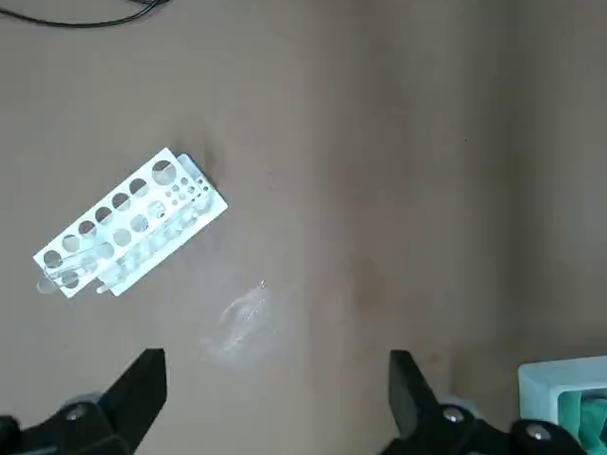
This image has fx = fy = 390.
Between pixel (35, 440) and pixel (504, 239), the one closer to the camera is pixel (35, 440).
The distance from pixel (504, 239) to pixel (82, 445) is sixty-two centimetres.
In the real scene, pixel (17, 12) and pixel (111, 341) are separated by forty-nine centimetres, point to point.
